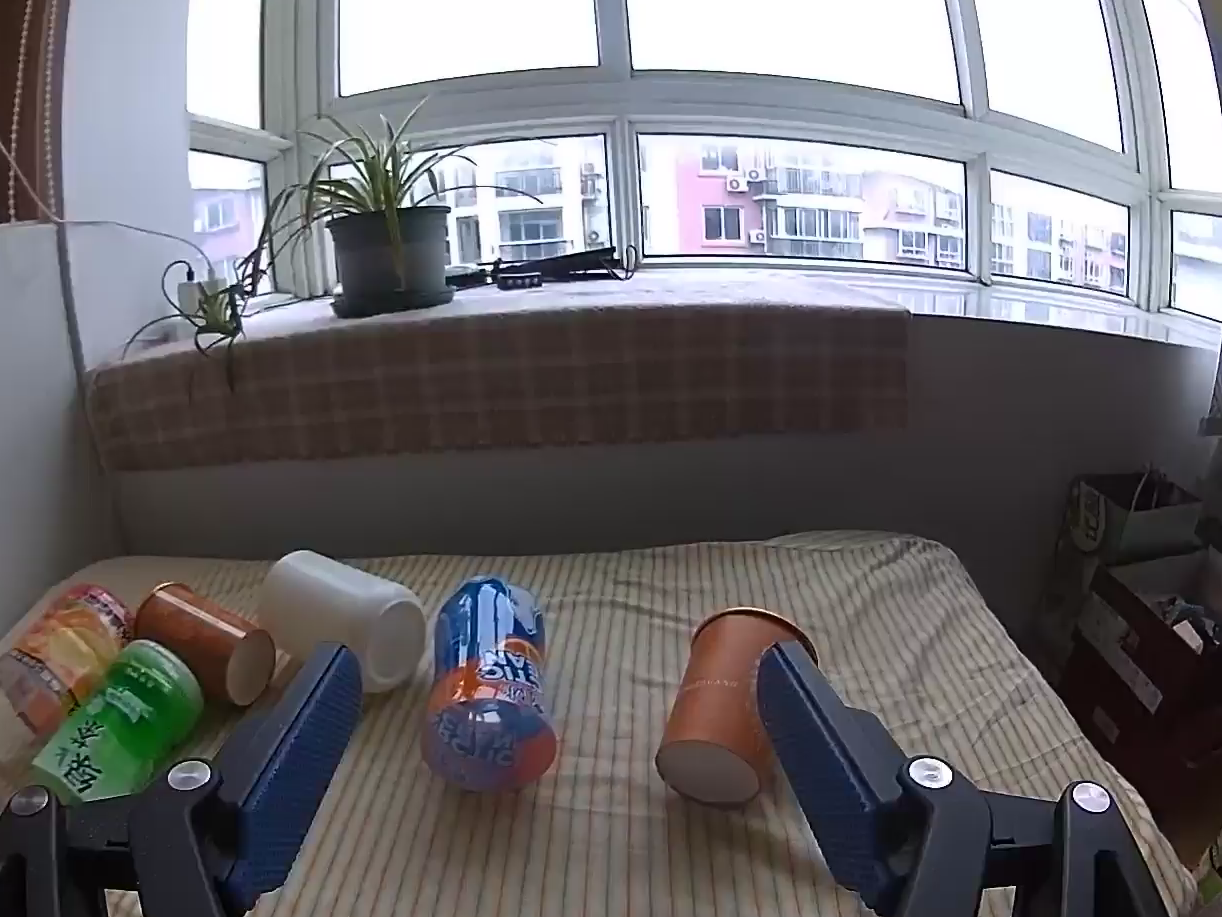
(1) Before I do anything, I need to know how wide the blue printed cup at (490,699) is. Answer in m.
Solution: roughly 0.053 m
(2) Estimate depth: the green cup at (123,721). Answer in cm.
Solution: roughly 25.1 cm
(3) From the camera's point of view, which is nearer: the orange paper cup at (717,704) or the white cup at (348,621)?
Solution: the orange paper cup
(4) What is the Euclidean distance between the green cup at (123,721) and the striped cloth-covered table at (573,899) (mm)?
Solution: roughly 247 mm
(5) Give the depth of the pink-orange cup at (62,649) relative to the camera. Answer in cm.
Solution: roughly 27.0 cm
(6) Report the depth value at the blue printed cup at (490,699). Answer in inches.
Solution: roughly 10.2 in
